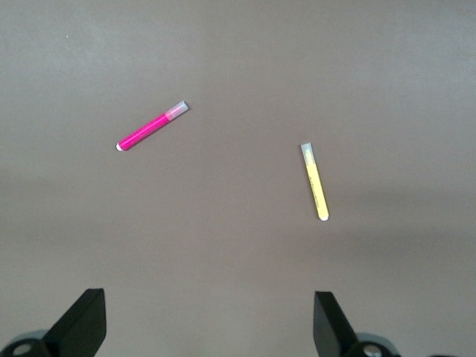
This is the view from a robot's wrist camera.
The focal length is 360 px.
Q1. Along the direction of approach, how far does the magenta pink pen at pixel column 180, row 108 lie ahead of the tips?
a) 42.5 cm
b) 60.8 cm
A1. a

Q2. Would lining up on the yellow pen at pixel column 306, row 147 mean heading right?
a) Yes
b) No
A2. a

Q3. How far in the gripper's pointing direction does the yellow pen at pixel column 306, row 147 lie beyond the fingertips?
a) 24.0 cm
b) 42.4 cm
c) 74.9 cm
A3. b

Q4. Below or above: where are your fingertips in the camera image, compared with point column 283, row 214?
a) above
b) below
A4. b

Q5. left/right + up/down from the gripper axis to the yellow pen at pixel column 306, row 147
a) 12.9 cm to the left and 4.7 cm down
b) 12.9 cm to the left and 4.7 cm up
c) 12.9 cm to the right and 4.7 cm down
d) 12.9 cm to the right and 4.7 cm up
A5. d

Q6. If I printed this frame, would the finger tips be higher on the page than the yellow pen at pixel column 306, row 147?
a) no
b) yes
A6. a

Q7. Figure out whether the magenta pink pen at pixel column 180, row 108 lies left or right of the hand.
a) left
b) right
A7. a

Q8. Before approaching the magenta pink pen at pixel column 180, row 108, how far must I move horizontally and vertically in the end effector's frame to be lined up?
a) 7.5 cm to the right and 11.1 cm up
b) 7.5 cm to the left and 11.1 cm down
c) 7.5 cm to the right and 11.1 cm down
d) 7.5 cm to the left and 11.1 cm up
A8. d

